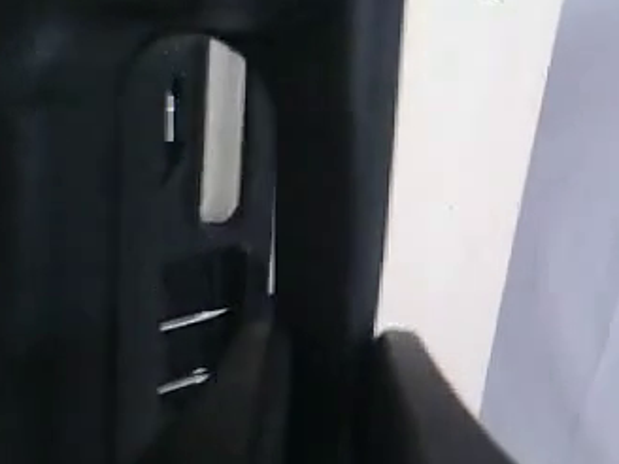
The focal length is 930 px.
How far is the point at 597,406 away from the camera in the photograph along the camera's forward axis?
0.906 m

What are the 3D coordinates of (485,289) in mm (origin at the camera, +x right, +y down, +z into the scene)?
(109, 35, 580)

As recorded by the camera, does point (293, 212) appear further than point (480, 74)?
No

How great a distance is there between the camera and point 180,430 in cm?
8.9

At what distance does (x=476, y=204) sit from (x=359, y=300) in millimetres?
453

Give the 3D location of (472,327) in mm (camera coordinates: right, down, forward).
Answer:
(101, 58, 580)

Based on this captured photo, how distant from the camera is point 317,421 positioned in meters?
0.111

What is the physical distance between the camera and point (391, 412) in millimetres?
97

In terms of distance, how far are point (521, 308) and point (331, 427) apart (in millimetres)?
858

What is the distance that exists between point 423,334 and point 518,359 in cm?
44.0

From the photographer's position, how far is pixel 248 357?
0.106m

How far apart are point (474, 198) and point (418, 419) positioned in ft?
1.521

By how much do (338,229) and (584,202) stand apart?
80.8cm

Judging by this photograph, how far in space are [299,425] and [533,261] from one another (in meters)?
0.840

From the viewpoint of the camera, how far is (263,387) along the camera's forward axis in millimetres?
99

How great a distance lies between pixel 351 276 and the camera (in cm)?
10.6

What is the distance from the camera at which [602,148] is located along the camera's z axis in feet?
2.771

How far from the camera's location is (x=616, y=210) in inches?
33.55

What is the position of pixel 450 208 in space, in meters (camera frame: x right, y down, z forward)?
(0.081, -0.014, 0.534)

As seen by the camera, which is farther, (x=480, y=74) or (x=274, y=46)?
(x=480, y=74)

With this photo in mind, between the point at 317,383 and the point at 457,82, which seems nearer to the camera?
the point at 317,383
